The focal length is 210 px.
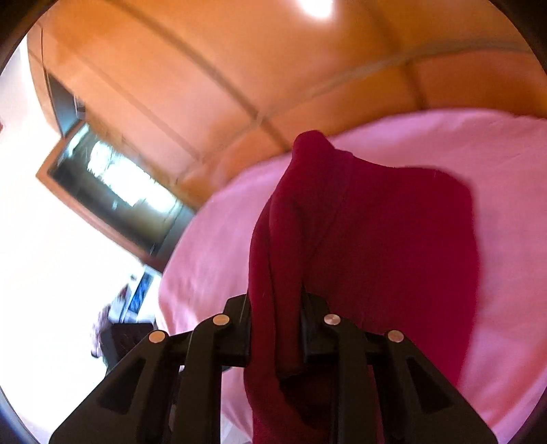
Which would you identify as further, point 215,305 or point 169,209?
point 169,209

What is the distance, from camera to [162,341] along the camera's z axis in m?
0.062

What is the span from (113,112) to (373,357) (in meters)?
1.066

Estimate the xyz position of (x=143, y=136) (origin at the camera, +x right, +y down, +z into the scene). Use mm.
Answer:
(-549, -401, 717)

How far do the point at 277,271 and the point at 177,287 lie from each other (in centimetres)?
55.4

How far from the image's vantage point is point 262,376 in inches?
2.83

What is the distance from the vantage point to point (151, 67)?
0.403m

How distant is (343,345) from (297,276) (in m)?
0.044

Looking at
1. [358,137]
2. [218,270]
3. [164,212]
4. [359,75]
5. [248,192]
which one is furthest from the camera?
[164,212]

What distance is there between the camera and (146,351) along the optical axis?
2.16 inches

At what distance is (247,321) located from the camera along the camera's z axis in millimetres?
81

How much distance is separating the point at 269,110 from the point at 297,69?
0.143 meters

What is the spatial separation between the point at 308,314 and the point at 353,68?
433 mm

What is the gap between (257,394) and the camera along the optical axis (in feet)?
0.230

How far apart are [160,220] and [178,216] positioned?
1.149 feet

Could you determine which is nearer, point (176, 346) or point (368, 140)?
point (176, 346)

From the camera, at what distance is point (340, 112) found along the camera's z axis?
15.88 inches

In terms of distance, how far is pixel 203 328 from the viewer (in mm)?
72

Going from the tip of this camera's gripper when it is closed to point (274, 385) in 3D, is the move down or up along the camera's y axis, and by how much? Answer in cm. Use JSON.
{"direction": "down", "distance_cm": 3.0}

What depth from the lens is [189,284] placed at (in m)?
0.517

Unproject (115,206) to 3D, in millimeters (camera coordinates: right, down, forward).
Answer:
(-2097, -317, 2260)

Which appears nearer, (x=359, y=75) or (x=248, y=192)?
(x=359, y=75)

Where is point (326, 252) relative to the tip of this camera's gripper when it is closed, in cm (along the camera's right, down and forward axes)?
(3.5, -2.2, 0.8)

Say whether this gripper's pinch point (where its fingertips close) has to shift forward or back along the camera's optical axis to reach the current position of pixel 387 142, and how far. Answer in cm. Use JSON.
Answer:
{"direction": "forward", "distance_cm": 20.2}

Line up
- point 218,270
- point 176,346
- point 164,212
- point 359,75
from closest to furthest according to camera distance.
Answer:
1. point 176,346
2. point 359,75
3. point 218,270
4. point 164,212

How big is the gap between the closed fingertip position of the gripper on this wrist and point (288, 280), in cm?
3.5

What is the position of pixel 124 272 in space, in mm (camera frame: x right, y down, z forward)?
(-1488, 431, 1727)
